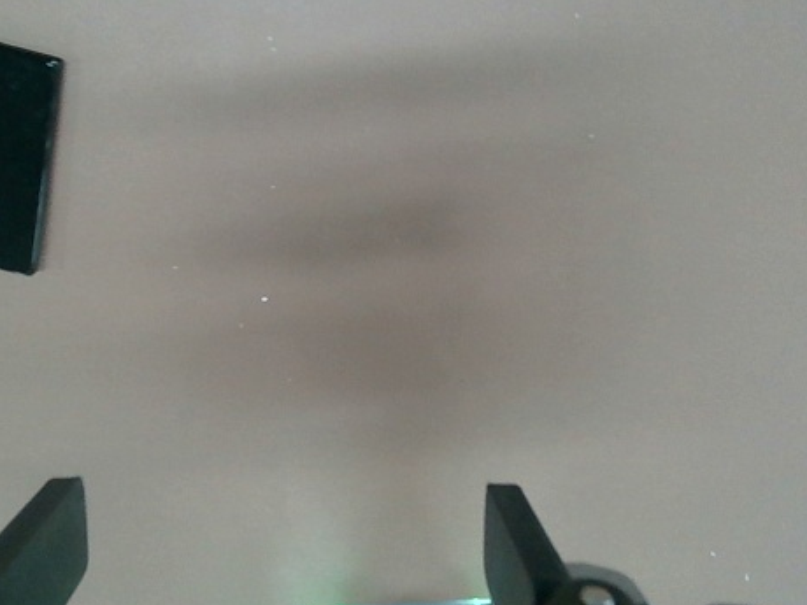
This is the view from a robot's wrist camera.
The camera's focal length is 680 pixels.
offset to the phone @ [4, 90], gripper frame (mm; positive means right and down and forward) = [-203, -132, 293]
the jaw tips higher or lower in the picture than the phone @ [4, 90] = lower
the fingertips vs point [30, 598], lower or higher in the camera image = higher
